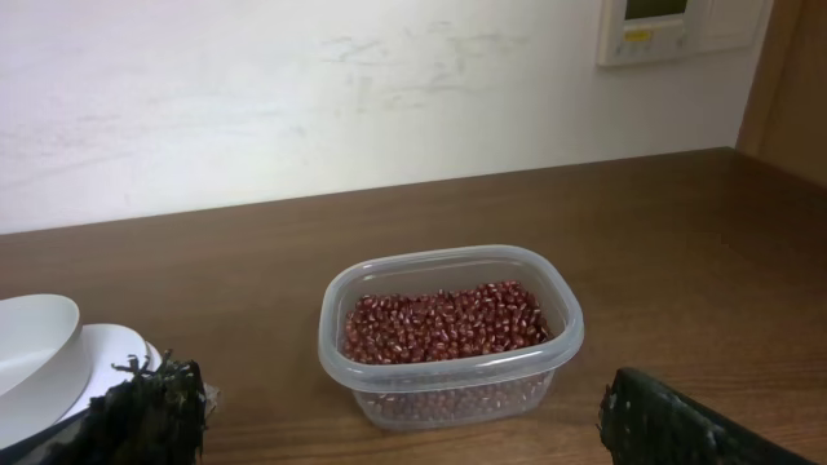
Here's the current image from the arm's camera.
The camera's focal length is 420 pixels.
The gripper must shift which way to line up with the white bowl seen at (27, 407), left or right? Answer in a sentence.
In the photo, the white bowl seen at (27, 407) is found to the left of the gripper.

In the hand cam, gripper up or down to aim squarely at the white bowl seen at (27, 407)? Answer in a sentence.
For the jaws to point directly at the white bowl seen at (27, 407), the camera frame direction is down.

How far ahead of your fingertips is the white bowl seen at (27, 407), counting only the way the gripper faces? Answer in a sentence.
The fingertips would draw even with the white bowl seen at (27, 407) after a forward move of 9.8 cm.

